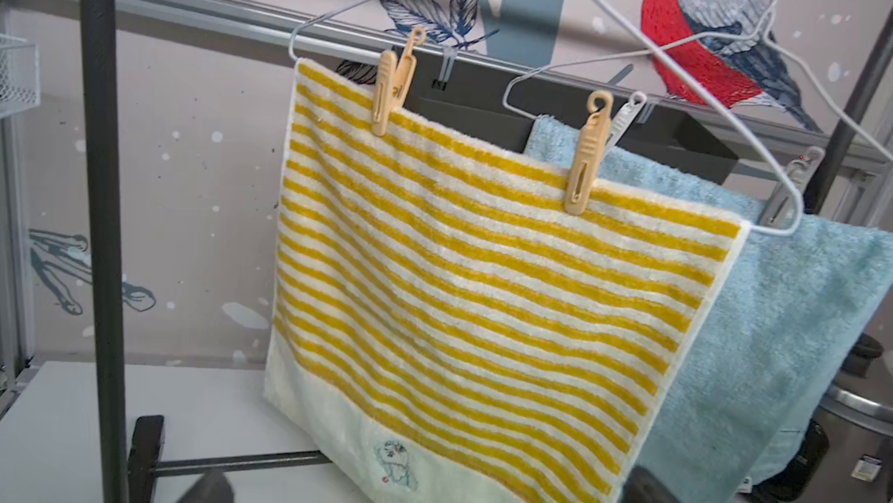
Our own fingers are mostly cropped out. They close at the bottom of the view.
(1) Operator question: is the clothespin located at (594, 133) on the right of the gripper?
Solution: Yes
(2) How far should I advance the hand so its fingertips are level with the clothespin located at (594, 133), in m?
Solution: ~0.202 m
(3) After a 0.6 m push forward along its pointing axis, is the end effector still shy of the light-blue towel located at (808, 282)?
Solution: No
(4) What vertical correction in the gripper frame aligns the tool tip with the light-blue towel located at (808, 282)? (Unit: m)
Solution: 0.139 m down
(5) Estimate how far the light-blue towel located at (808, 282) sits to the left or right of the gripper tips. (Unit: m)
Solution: 0.320 m right
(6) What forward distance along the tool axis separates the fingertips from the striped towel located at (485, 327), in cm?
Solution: ~21.5 cm
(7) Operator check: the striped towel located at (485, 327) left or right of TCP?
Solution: Right
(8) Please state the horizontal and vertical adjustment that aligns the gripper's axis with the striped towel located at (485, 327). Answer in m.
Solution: 0.045 m right; 0.137 m down
